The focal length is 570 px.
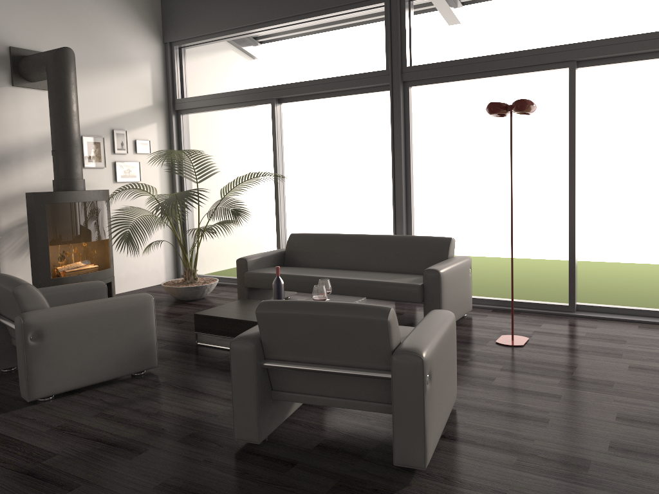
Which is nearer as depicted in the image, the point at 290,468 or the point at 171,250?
the point at 290,468

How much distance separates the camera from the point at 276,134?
6605mm

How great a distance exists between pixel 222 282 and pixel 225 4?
3.35 meters

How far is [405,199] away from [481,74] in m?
1.40

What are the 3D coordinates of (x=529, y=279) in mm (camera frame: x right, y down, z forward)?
(2386, 652, 6811)

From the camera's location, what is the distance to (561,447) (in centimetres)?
264

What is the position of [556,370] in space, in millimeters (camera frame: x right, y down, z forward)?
(1462, 934, 3665)

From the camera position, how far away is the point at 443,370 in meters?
2.72

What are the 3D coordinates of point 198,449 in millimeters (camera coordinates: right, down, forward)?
(-626, 1076, 2727)

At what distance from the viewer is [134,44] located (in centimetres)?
690

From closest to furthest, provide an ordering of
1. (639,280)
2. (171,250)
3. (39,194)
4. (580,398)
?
(580,398)
(39,194)
(639,280)
(171,250)

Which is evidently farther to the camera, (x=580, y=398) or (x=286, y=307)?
(x=580, y=398)

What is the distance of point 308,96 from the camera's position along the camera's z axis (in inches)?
253

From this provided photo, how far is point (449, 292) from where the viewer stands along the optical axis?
4.64 meters

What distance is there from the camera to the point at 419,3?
7252 mm

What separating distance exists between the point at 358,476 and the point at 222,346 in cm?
222

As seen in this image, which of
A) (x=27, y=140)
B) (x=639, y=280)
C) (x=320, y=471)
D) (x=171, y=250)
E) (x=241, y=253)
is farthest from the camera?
(x=241, y=253)

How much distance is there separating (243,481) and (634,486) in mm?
1598

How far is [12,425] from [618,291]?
556cm

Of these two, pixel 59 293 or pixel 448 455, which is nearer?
pixel 448 455

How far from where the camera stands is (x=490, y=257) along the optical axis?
8.70 metres

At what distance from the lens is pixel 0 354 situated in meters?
3.92

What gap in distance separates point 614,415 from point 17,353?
3349mm
